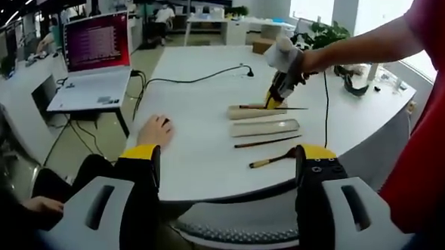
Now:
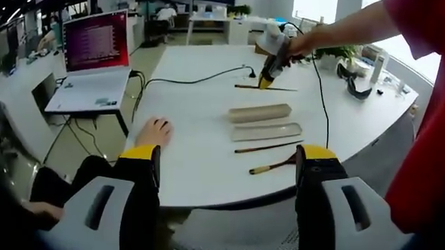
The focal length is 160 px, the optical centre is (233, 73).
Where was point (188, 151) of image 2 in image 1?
[189, 147]
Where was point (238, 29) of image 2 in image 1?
[235, 29]
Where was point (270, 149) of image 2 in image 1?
[268, 144]
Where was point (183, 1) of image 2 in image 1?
[180, 2]
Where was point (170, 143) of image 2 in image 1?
[172, 139]
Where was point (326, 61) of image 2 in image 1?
hidden
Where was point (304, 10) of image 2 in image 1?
[301, 11]
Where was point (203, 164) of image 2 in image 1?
[204, 159]
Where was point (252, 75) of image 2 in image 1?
[250, 74]
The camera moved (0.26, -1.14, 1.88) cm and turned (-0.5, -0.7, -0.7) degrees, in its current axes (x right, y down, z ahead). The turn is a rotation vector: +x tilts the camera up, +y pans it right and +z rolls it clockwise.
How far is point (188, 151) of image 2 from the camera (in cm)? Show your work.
Match in image 1: (189, 147)
Lens distortion: too large to triangulate
Estimated depth: about 40.1 cm
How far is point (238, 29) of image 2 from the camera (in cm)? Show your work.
Match in image 1: (235, 29)
Lens distortion: small
Without the rotation = (235, 29) rotated by (0.5, 0.7, 0.7) degrees = (238, 28)
Parallax in y = 28 - 29 = -1 px, too small to triangulate
Estimated depth: about 316.7 cm
